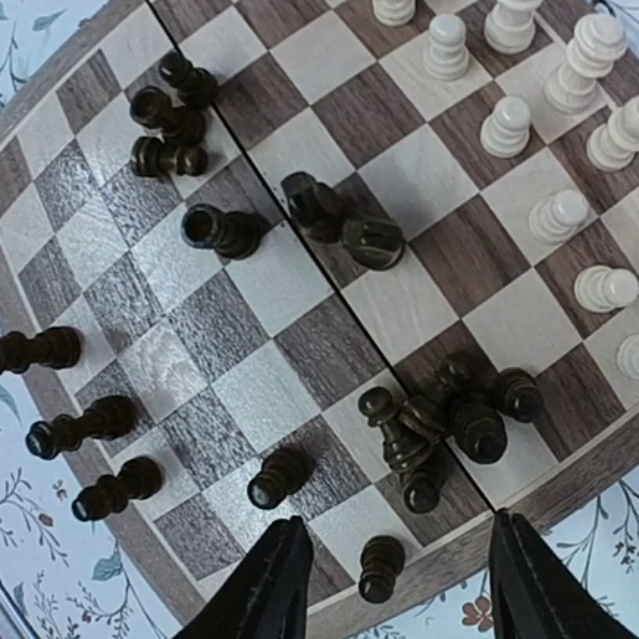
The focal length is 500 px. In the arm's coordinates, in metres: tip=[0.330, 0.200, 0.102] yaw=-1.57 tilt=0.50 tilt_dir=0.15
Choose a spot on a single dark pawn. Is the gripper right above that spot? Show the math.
Single dark pawn: pixel (381, 567)
Where the gripper would land: (409, 462)
Gap right in the picture ≈ -0.010 m
Gap up in the picture ≈ -0.038 m
Picture right, in the arm's axes = (cos(yaw), sin(yaw)) = (cos(-1.57), sin(-1.57)) = (0.001, -1.000)
Picture up, in the arm's axes = (-sin(yaw), cos(yaw)) = (1.000, 0.001)
Move = gap right * picture right + gap up * picture up = -0.010 * (0.001, -1.000) + (-0.038) * (1.000, 0.001) = (-0.038, 0.010) m
Goal = tip + move = (0.330, 0.200) + (-0.038, 0.010) = (0.292, 0.210) m
Distance to move = sqrt((-0.038)^2 + 0.010^2) = 0.039 m
Lined up (within 0.02 m)? 0.039 >= 0.02, so no
